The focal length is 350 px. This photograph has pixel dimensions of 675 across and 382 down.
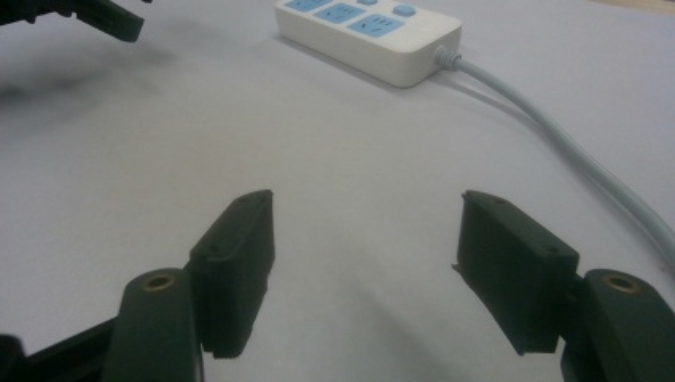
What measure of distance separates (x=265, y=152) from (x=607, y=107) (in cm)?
23.1

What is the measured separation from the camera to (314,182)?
0.672 ft

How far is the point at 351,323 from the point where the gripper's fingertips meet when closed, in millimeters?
62

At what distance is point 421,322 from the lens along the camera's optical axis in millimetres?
147

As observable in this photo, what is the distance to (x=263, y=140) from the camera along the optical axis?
23.3 centimetres

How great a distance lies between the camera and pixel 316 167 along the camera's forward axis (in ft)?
0.70

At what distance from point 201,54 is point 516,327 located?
33.0cm

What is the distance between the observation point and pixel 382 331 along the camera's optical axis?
14.6 cm

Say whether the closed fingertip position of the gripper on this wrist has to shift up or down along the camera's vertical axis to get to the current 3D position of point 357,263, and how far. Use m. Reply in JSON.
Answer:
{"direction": "down", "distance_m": 0.029}

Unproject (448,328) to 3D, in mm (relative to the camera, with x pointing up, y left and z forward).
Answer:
(-58, -47, 145)

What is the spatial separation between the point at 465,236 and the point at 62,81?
0.37 metres

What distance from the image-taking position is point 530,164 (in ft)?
0.66

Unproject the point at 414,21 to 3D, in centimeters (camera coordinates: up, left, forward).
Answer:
(12.7, -5.8, 25.8)

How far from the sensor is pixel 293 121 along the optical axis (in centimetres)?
24.3

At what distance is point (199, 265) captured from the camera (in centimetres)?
6.8

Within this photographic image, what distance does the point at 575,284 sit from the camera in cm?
7.0

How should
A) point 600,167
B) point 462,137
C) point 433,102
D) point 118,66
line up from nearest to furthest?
1. point 600,167
2. point 462,137
3. point 433,102
4. point 118,66

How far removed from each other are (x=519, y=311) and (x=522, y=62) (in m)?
0.26

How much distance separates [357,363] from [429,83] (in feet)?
0.68

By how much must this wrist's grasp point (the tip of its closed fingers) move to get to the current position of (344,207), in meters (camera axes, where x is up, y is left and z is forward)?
(-0.003, 0.005, 0.078)

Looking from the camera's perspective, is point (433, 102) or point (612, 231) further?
point (433, 102)

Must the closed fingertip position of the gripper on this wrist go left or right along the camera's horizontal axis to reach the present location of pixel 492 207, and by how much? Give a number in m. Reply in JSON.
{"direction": "right", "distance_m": 0.031}

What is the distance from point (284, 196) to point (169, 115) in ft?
0.42

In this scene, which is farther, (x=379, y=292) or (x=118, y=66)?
(x=118, y=66)

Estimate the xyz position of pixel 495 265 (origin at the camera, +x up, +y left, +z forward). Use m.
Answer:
(-0.018, -0.039, 0.084)

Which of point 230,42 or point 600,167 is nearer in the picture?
point 600,167

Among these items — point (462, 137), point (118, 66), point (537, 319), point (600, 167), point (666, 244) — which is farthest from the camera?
point (118, 66)
